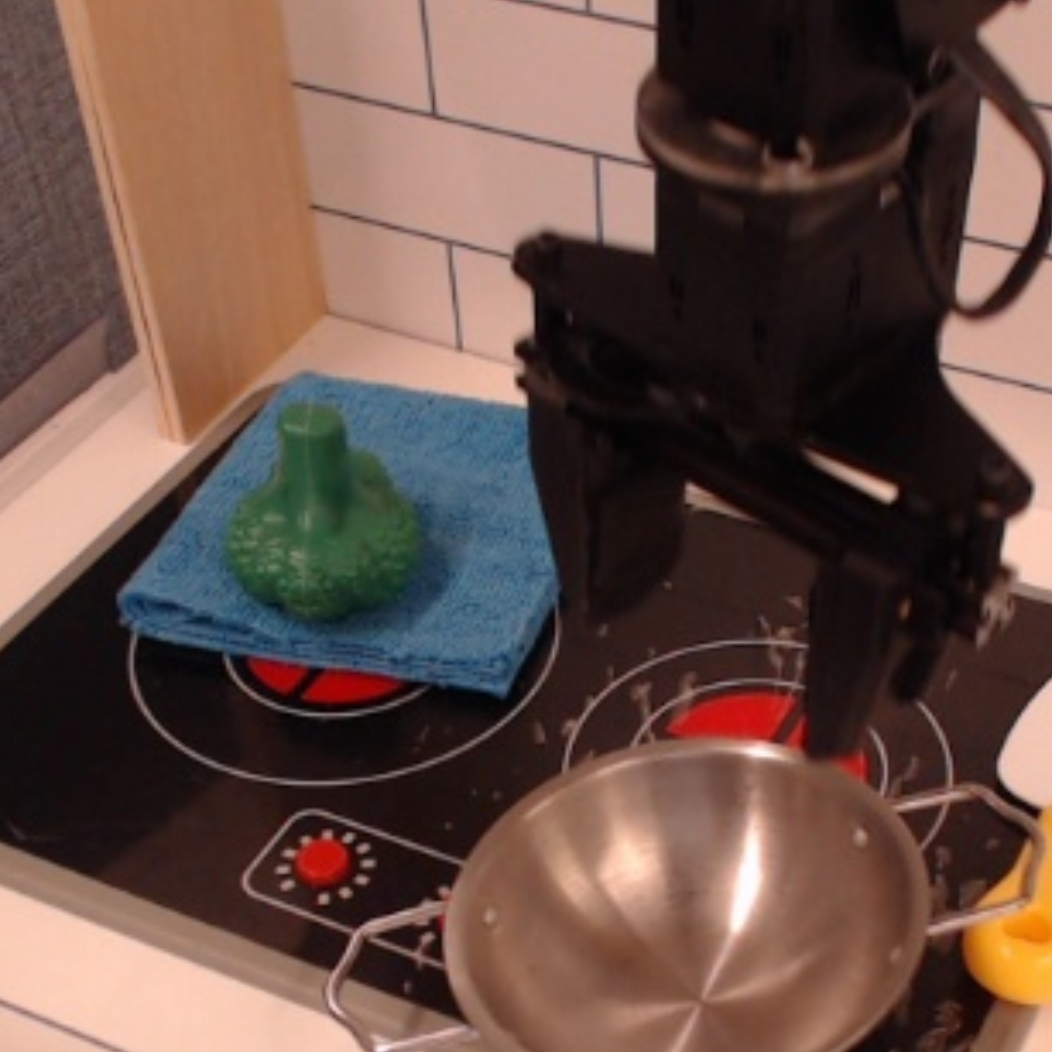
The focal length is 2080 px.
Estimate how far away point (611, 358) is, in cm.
35.7
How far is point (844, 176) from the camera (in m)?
0.292
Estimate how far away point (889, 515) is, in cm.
32.8
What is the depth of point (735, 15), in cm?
28.2
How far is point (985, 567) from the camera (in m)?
0.327
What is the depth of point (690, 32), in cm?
28.9
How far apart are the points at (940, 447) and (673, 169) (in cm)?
6.0
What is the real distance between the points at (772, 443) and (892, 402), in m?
0.028
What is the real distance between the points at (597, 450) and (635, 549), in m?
0.031
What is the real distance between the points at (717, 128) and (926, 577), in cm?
7.7
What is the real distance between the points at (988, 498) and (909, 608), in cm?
2.7
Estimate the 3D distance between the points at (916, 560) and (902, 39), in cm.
8.0
